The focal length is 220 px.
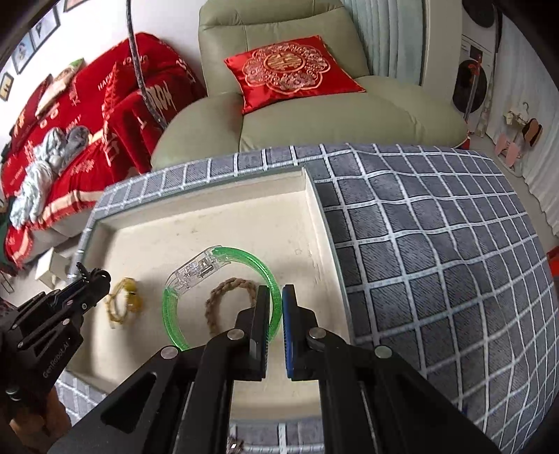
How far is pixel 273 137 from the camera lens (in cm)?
47.0

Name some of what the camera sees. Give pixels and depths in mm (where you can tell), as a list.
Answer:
- grey checked cloth [436, 244]: 169 mm
- green translucent bangle [223, 276]
- brown braided rope ring [227, 300]
- tray [195, 223]: 227 mm

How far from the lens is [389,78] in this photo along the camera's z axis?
1.952 ft

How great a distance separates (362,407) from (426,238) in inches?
7.56

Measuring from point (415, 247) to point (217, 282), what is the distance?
0.19 meters

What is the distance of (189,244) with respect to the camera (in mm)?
212

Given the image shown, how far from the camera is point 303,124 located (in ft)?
1.57

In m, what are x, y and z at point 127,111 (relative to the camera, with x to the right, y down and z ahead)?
(-0.486, -0.422, 0.499)

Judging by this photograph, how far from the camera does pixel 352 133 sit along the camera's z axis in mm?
444

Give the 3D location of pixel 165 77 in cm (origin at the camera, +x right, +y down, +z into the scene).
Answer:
(-54.1, -80.5, 74.6)

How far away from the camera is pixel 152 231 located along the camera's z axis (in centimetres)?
23.3

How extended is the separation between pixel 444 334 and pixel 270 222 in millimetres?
199

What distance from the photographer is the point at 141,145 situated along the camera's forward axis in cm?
60.1

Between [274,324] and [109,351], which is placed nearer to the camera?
[274,324]

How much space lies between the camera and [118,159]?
59.0 centimetres

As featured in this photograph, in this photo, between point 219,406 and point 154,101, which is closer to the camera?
point 219,406

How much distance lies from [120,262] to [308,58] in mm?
808

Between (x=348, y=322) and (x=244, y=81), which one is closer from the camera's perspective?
(x=348, y=322)
